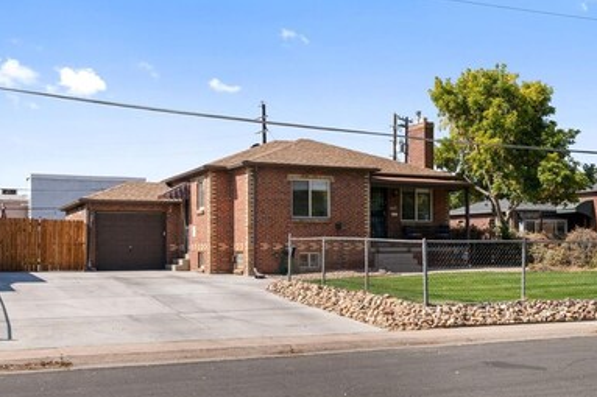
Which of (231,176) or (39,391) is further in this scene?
(231,176)

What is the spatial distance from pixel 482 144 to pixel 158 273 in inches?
529

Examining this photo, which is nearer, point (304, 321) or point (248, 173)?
point (304, 321)

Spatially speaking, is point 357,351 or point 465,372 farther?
point 357,351

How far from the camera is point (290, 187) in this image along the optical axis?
2788 cm

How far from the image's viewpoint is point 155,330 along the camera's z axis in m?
15.8

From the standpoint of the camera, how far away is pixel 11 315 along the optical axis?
679 inches

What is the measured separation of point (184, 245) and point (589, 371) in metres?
24.0

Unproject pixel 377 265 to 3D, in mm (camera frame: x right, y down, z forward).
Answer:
(2723, 2291, 28150)

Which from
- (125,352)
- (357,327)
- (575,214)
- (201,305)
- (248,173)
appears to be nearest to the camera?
(125,352)

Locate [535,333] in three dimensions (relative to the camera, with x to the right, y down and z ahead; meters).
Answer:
(4.56, 2.61, 15.62)

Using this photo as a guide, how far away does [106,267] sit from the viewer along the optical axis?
3253cm

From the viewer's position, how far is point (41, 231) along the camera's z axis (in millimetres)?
31045

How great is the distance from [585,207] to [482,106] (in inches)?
452

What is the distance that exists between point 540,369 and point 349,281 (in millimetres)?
11149

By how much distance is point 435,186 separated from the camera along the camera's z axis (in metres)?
32.2

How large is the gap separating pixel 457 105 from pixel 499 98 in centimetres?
203

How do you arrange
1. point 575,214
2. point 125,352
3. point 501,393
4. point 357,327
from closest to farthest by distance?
point 501,393 < point 125,352 < point 357,327 < point 575,214

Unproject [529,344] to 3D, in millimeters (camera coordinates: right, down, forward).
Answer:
(4048, 2578, 14267)

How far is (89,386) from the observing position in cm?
1061

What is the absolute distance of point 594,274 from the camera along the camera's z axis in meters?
25.5

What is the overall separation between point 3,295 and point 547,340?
13.0 m

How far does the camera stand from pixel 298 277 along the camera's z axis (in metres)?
23.8
